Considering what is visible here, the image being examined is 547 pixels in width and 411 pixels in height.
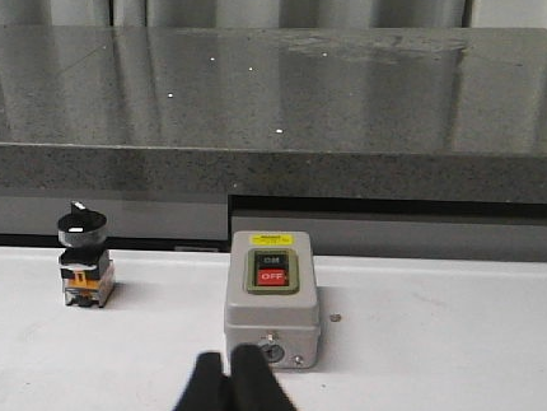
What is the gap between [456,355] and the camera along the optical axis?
418 mm

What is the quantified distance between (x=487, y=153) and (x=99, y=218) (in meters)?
0.29

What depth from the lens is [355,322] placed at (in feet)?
1.47

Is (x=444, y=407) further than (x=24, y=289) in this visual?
No

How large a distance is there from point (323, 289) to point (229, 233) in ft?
0.34

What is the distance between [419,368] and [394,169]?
0.16 meters

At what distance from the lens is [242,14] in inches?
42.13

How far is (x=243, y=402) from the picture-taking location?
9.0 cm

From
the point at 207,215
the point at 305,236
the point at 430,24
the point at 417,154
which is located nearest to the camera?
the point at 305,236

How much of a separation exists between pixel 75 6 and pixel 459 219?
77.5 centimetres

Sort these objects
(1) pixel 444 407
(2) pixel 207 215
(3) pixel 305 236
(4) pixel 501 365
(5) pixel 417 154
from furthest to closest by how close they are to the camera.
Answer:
(2) pixel 207 215, (5) pixel 417 154, (3) pixel 305 236, (4) pixel 501 365, (1) pixel 444 407

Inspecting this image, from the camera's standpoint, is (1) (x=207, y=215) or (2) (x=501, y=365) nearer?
(2) (x=501, y=365)

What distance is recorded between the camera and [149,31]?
1.00 metres

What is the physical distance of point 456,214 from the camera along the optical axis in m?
0.52

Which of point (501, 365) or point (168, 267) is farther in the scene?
point (168, 267)

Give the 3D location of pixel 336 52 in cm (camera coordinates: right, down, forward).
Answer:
(8.4, -20.5, 86.1)

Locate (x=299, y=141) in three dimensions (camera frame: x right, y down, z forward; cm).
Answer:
(2.1, -5.1, 51.2)

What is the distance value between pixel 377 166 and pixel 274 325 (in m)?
0.17

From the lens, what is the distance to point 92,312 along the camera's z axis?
1.468 feet

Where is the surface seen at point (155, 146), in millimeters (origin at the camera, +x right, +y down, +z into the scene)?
(-94, -47, 495)

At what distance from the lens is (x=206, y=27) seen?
108.5 cm

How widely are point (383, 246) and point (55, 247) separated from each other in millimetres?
286

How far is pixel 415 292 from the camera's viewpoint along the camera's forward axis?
0.49 m
